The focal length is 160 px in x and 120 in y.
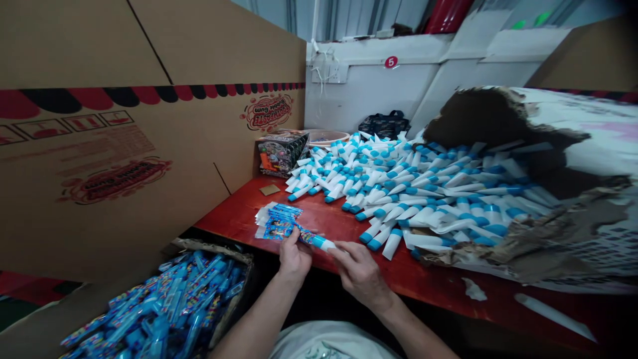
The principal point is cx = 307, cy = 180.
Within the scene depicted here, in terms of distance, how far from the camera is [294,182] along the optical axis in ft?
2.083

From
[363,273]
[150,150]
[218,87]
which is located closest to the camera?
[363,273]

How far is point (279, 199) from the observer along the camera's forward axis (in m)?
0.574

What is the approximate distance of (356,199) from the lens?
0.534 metres

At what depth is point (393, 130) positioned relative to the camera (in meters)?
0.757

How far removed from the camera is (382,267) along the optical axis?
37.6cm

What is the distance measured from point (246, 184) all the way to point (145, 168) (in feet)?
1.126

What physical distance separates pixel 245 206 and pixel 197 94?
42.0 cm

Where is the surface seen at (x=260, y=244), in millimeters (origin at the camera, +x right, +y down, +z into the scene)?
(-127, 227, 423)

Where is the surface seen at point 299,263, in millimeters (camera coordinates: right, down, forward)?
(-17, 216, 311)

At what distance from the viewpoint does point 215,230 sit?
1.505 ft

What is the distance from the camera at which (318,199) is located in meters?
0.576

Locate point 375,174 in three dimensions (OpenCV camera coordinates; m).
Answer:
(0.250, -0.031, 0.587)

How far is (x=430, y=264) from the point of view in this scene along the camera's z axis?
0.350m

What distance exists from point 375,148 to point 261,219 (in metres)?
0.584

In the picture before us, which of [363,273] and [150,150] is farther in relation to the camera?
[150,150]

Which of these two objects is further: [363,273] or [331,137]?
[331,137]

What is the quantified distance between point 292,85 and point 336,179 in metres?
0.610

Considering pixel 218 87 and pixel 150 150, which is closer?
pixel 150 150

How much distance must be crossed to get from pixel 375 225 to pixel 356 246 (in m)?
0.204

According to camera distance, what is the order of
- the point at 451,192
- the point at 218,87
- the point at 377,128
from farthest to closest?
the point at 377,128 > the point at 451,192 > the point at 218,87

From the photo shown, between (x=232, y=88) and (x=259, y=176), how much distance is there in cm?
41.3

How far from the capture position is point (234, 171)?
0.555 meters
